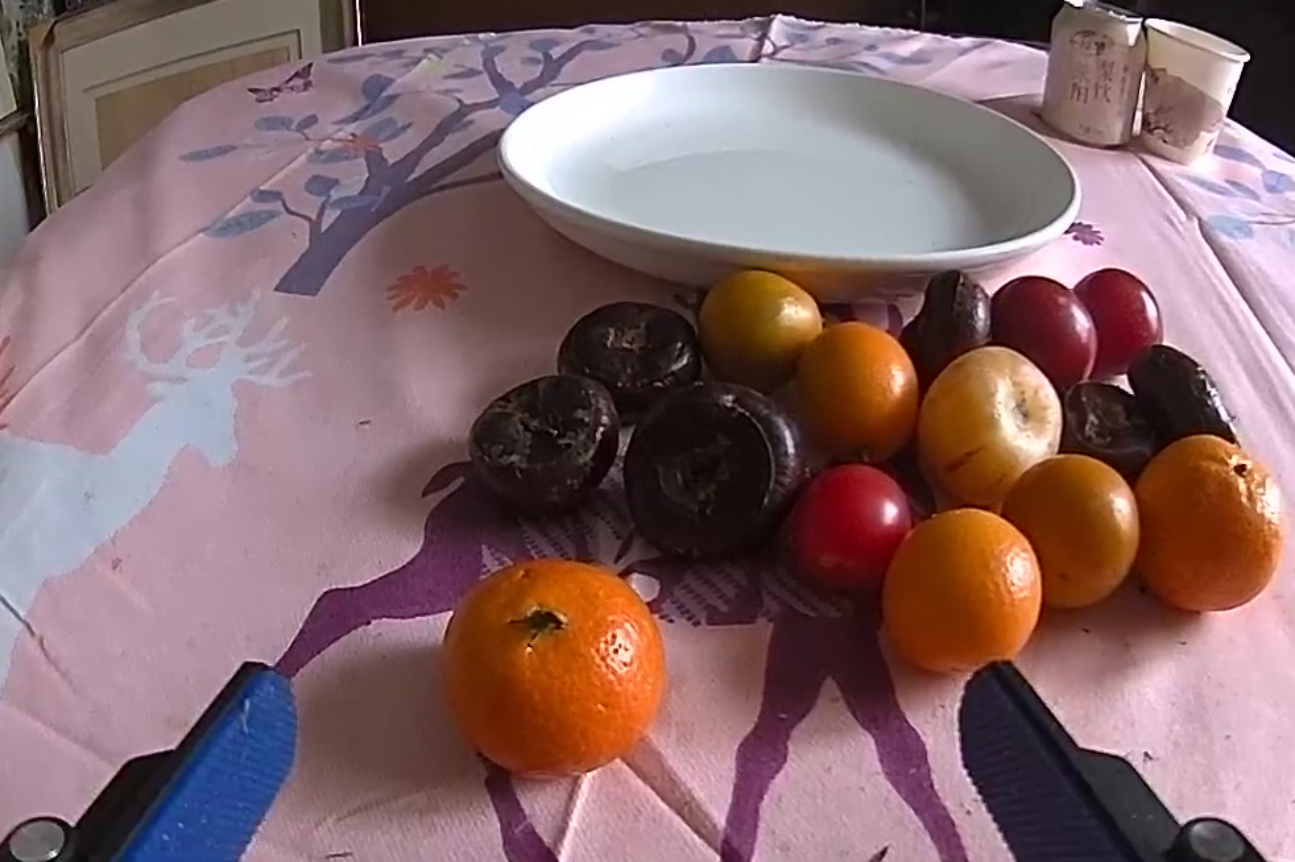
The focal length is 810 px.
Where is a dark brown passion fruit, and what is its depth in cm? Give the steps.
Pixel: (714, 467)
Opposite edges: (624, 470), (806, 470)
Size in the image = 806 - 624 = 182 px
Real size: about 4.5 cm
Distance = focal length * real size / size in the image = 810 * 4.5 / 182 = 20.0 cm
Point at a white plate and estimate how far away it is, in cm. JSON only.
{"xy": [838, 182], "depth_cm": 36.0}
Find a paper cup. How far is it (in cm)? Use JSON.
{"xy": [1190, 69], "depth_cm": 36.8}
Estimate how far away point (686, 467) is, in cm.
19.7
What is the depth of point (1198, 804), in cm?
13.2
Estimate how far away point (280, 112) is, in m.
0.52
